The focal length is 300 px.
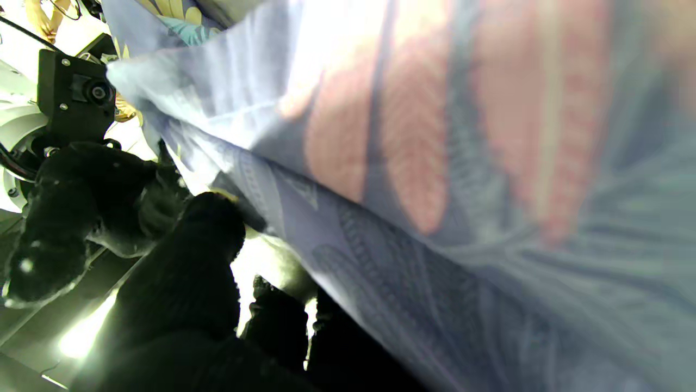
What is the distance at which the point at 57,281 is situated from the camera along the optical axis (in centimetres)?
11.4

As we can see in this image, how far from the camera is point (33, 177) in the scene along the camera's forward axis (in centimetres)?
18.3

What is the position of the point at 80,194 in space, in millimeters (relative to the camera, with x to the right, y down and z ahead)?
(-124, -7, 140)

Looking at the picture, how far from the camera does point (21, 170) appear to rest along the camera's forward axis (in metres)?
0.180

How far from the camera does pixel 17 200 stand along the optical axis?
189mm

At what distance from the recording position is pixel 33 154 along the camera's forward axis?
0.597 feet

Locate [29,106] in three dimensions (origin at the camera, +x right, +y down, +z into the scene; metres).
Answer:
(-0.212, -0.069, 0.198)

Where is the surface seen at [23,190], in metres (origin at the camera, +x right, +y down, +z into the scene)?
(-0.203, -0.011, 0.186)

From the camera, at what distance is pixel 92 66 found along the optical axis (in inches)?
7.78

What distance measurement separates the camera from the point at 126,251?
0.162m

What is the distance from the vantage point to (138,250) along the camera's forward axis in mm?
164

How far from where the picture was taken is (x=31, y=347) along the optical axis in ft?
8.366
